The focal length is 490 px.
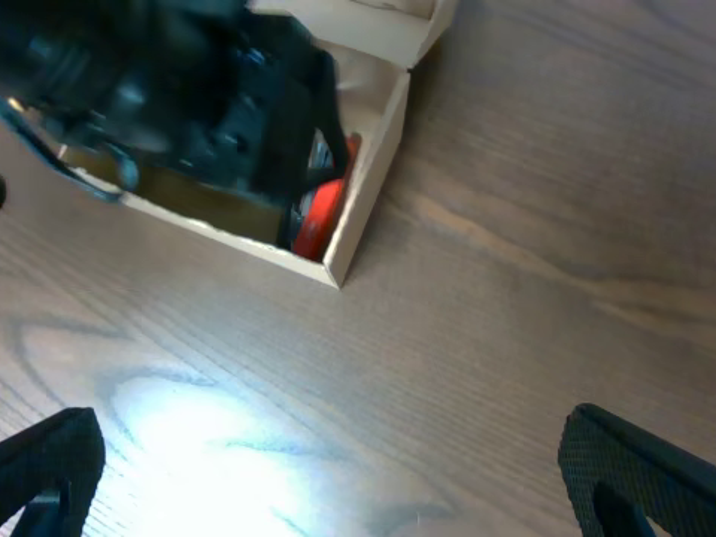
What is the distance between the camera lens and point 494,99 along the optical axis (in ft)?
1.312

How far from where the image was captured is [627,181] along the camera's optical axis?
38.4cm

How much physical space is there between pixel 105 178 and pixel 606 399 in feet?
1.282

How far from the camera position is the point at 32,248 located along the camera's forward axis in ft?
1.283

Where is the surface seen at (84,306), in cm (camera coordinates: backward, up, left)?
(-38.1, -3.1, 22.4)

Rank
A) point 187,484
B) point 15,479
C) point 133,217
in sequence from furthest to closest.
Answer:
point 133,217, point 187,484, point 15,479

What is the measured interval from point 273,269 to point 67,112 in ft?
0.804

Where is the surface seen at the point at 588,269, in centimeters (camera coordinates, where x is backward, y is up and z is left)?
(-37.3, 0.0, -17.2)

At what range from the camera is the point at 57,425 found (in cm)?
8.4

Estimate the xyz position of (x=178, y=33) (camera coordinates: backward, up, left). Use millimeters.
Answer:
(-151, 76, 58)

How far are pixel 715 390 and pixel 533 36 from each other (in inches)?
11.94

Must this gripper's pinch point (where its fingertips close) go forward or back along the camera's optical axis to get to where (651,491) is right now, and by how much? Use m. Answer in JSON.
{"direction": "back", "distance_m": 0.022}

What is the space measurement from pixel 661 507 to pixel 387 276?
0.309 meters

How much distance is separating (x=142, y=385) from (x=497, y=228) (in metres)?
0.302

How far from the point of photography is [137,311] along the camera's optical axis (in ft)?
1.245

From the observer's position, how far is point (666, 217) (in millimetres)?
378

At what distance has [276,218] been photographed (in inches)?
15.25

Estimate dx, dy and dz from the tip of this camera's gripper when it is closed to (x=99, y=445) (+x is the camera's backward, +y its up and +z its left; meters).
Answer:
(-0.002, -0.002, 0.047)

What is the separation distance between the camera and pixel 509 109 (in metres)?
0.398

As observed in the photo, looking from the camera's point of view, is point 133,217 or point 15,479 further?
point 133,217

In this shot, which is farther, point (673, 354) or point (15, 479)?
point (673, 354)

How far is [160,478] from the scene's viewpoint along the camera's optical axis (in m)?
0.357

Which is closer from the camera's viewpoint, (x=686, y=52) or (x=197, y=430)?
(x=197, y=430)

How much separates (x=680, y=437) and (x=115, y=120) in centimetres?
40.0

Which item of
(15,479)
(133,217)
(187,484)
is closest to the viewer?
(15,479)

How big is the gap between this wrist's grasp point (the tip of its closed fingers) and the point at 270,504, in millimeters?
298

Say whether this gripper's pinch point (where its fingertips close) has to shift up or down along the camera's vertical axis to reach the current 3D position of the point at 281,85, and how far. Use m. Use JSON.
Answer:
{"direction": "up", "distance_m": 0.100}
